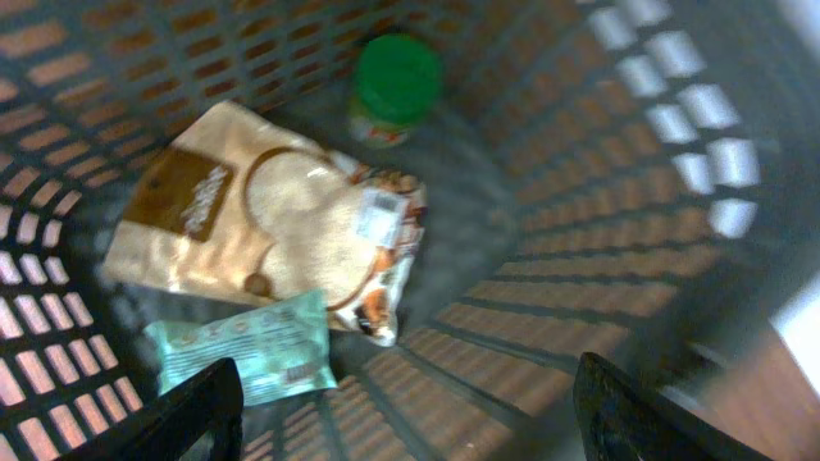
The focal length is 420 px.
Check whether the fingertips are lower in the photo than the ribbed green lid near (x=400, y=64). Yes.
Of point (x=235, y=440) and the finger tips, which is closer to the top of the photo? The finger tips.
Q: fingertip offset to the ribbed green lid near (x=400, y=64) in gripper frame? 8mm left, then 46mm up, then 279mm forward.
